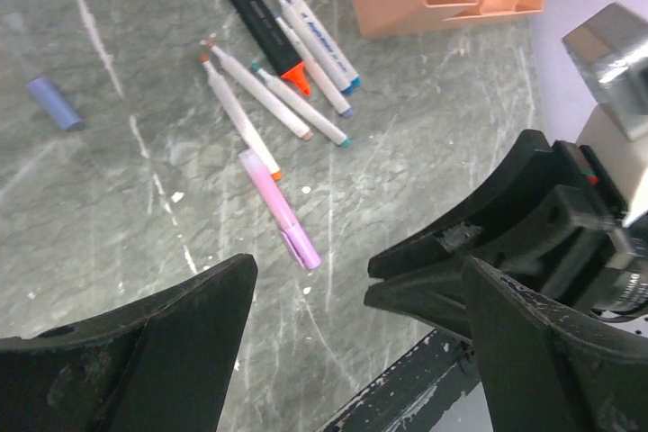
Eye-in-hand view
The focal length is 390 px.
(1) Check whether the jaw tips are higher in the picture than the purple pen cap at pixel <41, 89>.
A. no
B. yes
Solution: A. no
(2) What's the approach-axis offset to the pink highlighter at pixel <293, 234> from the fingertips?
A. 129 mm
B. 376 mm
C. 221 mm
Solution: A. 129 mm
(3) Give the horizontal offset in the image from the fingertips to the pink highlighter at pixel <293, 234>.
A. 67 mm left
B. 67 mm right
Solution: A. 67 mm left
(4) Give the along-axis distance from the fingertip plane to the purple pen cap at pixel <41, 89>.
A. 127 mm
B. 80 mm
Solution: A. 127 mm
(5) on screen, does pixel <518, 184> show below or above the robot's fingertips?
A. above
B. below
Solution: A. above
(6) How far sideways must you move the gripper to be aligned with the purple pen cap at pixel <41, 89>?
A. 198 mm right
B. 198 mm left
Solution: B. 198 mm left
